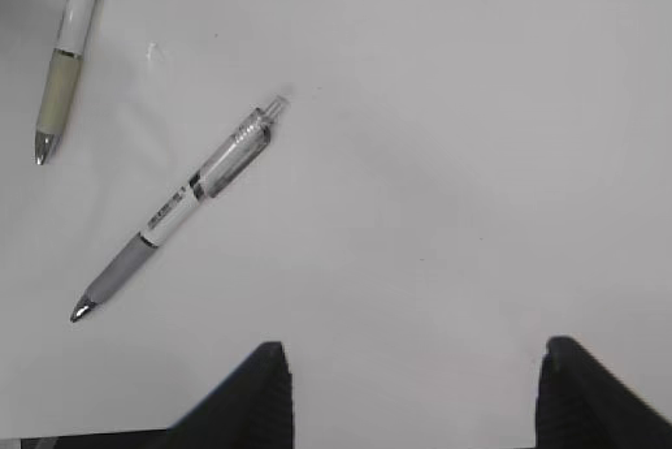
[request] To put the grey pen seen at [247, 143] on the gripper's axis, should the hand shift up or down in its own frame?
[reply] down
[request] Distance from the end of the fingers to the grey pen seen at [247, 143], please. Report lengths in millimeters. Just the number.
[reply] 217
